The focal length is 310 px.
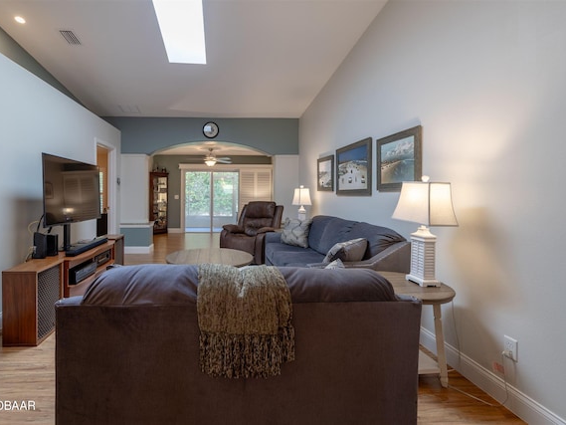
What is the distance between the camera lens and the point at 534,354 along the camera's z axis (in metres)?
1.62

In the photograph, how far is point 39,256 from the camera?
9.03 ft

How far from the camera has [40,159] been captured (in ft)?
10.7

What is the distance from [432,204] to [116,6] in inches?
134

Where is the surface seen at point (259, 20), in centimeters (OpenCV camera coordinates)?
(-25, -201, 328)

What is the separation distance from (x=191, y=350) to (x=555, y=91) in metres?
1.95

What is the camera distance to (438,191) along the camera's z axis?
192cm

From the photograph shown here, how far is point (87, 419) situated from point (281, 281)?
0.87 metres

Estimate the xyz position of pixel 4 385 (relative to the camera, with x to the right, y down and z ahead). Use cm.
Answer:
(-168, 104, 184)

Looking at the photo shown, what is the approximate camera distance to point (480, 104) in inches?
76.2

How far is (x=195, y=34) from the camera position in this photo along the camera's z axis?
154 inches

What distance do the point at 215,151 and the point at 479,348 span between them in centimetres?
813

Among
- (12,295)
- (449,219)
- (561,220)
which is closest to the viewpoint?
(561,220)

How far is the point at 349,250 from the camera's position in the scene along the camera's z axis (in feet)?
8.39

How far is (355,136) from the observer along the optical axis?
12.4 feet

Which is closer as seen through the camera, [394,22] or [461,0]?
[461,0]

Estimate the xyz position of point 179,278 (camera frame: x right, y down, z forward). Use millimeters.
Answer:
(-386, 245, 1158)

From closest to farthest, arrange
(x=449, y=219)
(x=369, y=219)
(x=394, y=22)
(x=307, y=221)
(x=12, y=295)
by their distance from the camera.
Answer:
(x=449, y=219), (x=12, y=295), (x=394, y=22), (x=369, y=219), (x=307, y=221)

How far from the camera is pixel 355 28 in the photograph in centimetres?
349

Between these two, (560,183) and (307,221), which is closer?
(560,183)

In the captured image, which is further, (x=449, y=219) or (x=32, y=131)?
(x=32, y=131)

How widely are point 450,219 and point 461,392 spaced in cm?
103

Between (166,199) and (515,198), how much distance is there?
29.2 feet
